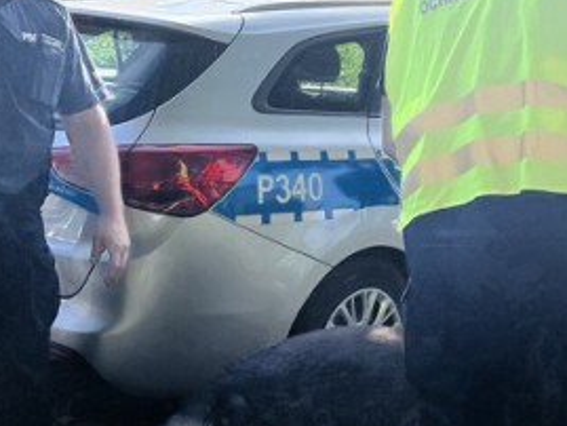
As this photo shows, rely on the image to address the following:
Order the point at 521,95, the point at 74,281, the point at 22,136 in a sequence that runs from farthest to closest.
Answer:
the point at 74,281
the point at 22,136
the point at 521,95

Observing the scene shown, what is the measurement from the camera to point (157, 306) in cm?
344

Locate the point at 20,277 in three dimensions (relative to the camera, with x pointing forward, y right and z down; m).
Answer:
(3.04, -0.72, 0.17)

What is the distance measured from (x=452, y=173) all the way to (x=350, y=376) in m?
1.06

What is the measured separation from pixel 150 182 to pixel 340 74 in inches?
35.6

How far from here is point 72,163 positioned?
353cm

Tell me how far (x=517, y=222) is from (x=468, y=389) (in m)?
0.37

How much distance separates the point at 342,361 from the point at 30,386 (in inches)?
35.1

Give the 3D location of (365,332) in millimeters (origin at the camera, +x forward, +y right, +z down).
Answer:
(3133, 244, 348)

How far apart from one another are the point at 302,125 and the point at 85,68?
842mm

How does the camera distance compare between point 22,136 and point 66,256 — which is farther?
point 66,256

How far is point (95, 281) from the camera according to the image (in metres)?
3.53

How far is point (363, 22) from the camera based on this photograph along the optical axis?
158 inches

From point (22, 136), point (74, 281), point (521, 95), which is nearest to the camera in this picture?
point (521, 95)

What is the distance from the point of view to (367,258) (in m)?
3.89

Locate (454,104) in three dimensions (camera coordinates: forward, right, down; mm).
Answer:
(2102, 345, -219)

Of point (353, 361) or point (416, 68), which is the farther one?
point (353, 361)

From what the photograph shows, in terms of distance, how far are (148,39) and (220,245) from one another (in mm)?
787

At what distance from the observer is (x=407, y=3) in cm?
233

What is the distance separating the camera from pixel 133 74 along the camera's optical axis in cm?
365

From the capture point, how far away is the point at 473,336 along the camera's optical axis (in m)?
2.10

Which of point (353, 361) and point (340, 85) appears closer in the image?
point (353, 361)

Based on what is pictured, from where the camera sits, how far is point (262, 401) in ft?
9.86
